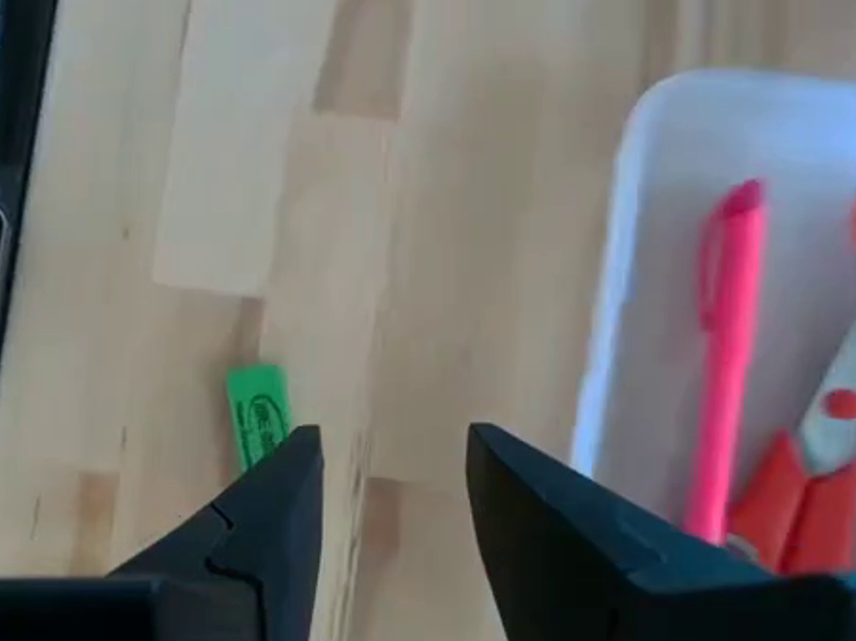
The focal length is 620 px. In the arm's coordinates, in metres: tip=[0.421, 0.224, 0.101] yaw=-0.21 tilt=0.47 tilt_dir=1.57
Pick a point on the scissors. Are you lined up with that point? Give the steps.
Scissors: at (796, 512)
Spot straight below the gripper: (406, 430)
Error right in the picture ≈ 0.121 m
Error up in the picture ≈ -0.023 m
Picture right, in the arm's axes = (cos(yaw), sin(yaw)) = (cos(-0.21), sin(-0.21)) = (0.978, -0.208)
Picture up, in the arm's axes = (-sin(yaw), cos(yaw)) = (0.208, 0.978)
Move = error right × picture right + error up × picture up = 0.121 × (0.978, -0.208) + (-0.023) × (0.208, 0.978) = (0.114, -0.048) m
Target = tip + move = (0.421, 0.224) + (0.114, -0.048) = (0.535, 0.176) m
Distance to move = √(0.114² + (-0.048)²) = 0.124 m
Lined up (within 0.02 m)? 0.124 ≥ 0.02, so no
